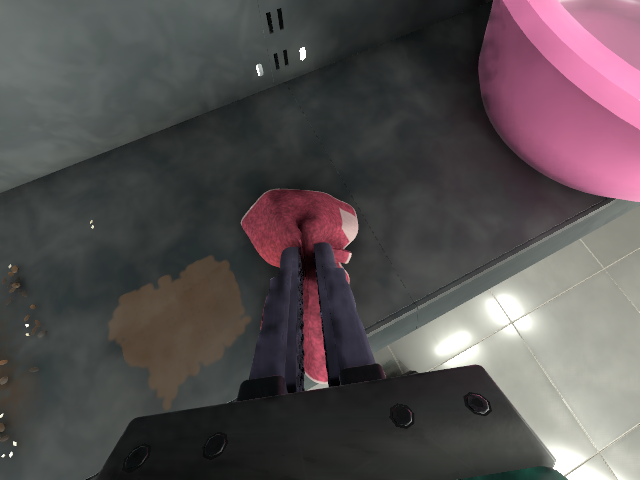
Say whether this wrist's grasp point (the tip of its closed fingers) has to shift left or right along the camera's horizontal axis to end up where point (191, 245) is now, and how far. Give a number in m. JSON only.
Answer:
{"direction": "left", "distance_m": 0.102}

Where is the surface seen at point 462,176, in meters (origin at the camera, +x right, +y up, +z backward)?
(0.131, 0.059, -0.234)

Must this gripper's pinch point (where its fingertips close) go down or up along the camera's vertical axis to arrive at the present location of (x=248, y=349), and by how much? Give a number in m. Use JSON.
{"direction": "down", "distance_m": 0.073}

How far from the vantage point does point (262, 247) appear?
0.191 metres

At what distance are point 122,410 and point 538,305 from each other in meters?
1.676

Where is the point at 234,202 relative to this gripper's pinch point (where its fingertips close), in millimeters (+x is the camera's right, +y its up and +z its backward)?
(-69, 44, -60)

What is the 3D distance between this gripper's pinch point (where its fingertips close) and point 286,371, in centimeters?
9.6

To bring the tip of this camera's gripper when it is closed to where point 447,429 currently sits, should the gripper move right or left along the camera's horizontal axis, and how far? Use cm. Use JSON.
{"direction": "right", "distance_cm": 3.2}

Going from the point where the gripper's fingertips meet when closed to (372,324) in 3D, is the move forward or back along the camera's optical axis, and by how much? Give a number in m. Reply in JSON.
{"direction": "forward", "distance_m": 0.031}

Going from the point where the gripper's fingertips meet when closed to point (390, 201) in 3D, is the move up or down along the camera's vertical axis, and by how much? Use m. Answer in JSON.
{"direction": "up", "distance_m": 0.045}

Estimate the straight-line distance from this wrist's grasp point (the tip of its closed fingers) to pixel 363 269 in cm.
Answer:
6.3

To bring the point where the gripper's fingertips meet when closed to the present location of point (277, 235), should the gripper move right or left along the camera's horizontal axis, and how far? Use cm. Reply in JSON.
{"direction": "left", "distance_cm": 2.1}

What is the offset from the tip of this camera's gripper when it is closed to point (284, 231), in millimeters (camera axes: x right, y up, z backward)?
(-15, 16, 0)

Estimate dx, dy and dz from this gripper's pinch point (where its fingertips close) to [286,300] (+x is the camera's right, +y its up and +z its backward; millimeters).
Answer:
(-6, -15, 60)

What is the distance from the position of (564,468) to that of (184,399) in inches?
67.31

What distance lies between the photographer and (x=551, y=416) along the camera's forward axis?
3.777 ft

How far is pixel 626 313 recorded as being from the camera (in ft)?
4.174

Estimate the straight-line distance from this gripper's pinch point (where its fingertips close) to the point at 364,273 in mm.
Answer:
64

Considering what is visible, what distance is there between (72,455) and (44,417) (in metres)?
0.035

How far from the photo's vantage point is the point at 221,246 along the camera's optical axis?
0.711 feet
